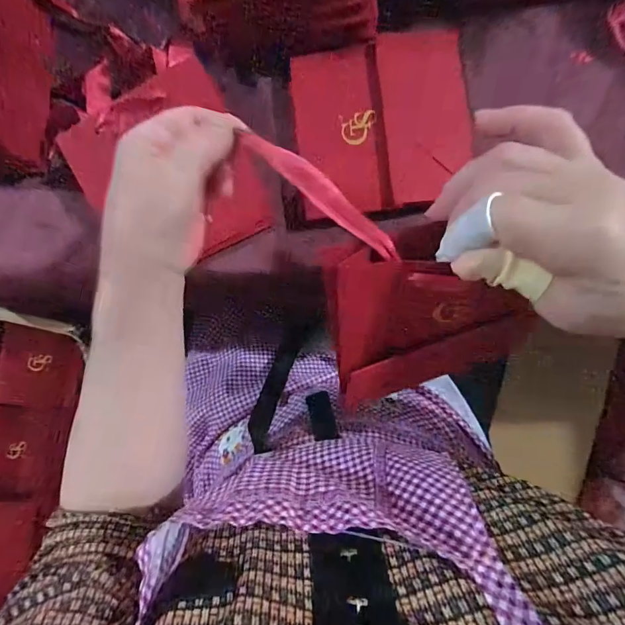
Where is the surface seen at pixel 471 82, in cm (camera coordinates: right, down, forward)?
(12.9, -18.6, 32.0)

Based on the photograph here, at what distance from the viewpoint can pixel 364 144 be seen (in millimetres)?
324

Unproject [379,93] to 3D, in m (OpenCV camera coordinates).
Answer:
(0.054, -0.177, 0.320)

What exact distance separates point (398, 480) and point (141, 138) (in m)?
0.267

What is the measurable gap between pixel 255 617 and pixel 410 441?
0.793 ft

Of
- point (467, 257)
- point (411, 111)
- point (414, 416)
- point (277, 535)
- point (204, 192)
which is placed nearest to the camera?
point (467, 257)

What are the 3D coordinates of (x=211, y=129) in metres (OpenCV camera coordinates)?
(-0.062, -0.112, 0.243)

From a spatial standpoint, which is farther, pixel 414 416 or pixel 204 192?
pixel 414 416

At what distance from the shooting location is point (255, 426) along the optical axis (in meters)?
0.439

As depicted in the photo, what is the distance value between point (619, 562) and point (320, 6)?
1.307 ft

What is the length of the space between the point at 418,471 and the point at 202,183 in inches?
9.28

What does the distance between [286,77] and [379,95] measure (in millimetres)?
80

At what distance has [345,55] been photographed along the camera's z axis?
1.055 ft

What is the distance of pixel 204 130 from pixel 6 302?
0.329 m

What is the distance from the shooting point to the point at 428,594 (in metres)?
0.190

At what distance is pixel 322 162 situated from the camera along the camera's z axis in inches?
12.99

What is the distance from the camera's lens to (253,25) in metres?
0.309

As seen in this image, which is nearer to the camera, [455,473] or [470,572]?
[470,572]

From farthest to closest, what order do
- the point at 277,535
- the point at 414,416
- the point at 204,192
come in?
1. the point at 414,416
2. the point at 204,192
3. the point at 277,535

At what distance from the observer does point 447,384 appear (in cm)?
49.2

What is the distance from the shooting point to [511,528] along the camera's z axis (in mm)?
221

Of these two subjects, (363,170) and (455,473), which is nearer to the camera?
(455,473)

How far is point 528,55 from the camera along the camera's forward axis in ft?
1.060
